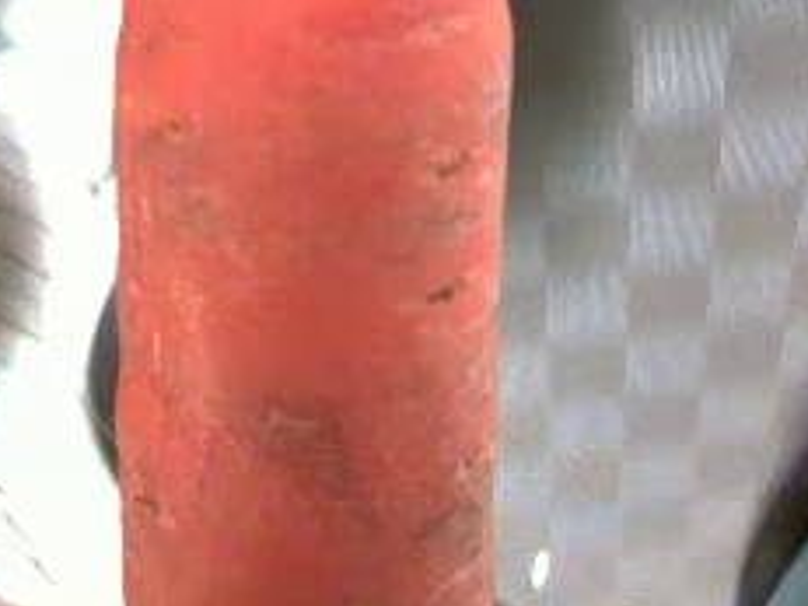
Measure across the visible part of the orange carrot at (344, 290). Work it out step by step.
Real size ~ 2.5 cm
Edges: (121, 287), (498, 293)
Size in the image = sqrt((498 - 121)**2 + (293 - 287)**2) = 377 px
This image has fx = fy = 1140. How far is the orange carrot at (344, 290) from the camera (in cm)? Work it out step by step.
Distance = focal length * real size / size in the image = 1140 * 2.5 / 377 = 7.6 cm
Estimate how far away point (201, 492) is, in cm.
7.4
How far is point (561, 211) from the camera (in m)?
0.165
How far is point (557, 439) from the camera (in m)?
0.190
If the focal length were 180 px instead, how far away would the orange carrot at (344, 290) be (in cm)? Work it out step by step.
Distance = focal length * real size / size in the image = 180 * 2.5 / 377 = 1.2 cm
